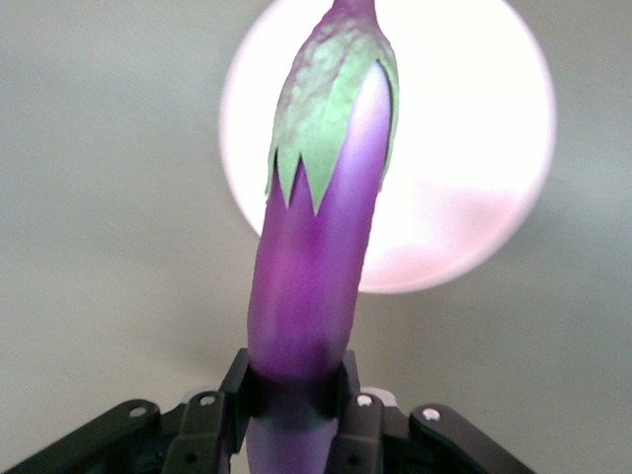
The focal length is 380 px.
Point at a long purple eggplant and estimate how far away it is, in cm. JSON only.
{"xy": [341, 88], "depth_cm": 10.3}
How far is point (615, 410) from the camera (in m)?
0.294
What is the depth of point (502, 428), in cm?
30.6
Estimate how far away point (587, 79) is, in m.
0.243
